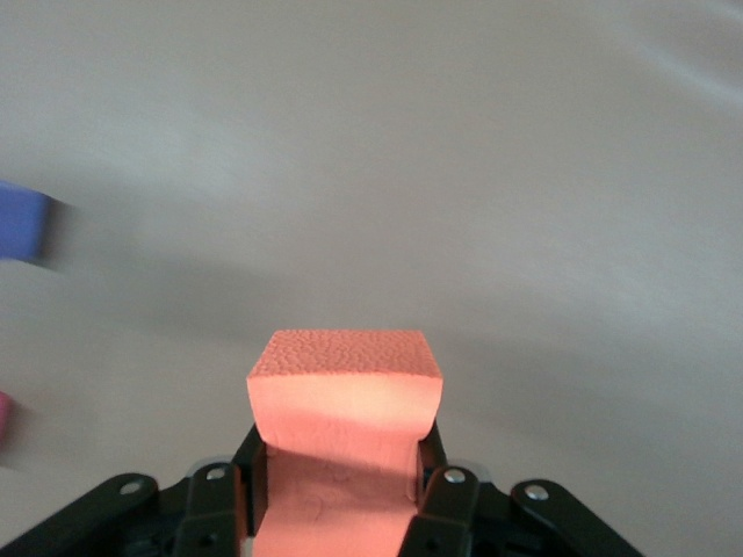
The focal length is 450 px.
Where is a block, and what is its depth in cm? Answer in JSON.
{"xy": [24, 205], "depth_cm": 37.2}
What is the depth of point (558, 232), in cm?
38.3
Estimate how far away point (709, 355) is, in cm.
39.1
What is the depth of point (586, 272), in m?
0.39
